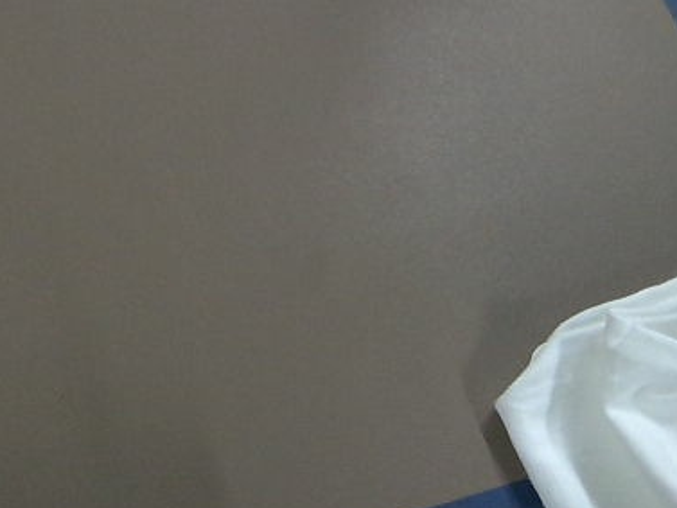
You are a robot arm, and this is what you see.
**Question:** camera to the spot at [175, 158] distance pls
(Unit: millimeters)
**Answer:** About 289 millimeters from the camera.

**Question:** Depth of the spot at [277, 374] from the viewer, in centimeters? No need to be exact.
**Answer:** About 27 centimeters from the camera.

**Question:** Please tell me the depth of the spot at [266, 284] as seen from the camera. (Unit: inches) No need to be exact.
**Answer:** 11 inches, roughly.

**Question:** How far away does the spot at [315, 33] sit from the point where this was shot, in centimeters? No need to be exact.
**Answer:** I'd estimate 31 centimeters.

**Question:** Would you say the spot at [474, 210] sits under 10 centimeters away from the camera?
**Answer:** no

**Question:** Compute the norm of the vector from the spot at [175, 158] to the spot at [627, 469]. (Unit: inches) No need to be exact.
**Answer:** Roughly 7 inches.

